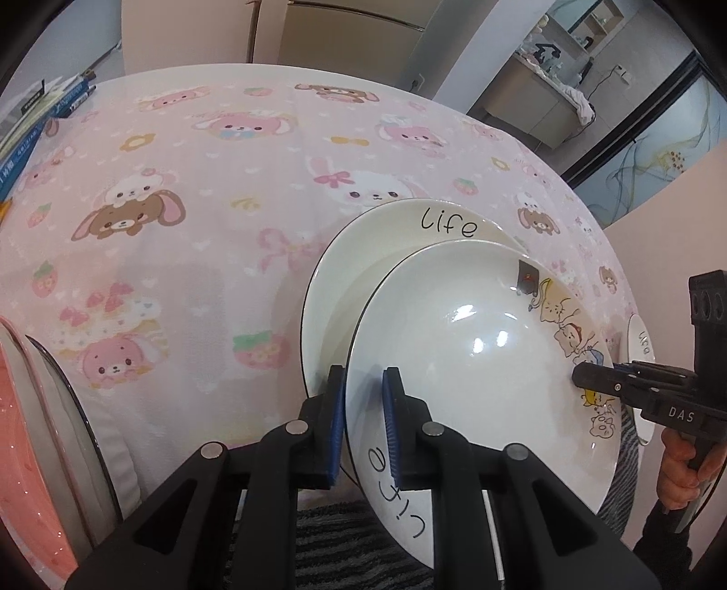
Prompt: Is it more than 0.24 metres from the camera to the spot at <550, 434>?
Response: No

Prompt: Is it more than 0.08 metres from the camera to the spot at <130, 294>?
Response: Yes

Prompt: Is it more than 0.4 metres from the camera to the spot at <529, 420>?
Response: No

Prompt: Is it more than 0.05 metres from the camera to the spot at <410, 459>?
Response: Yes

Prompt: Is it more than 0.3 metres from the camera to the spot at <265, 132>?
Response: No

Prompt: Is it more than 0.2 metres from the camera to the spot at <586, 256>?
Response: Yes

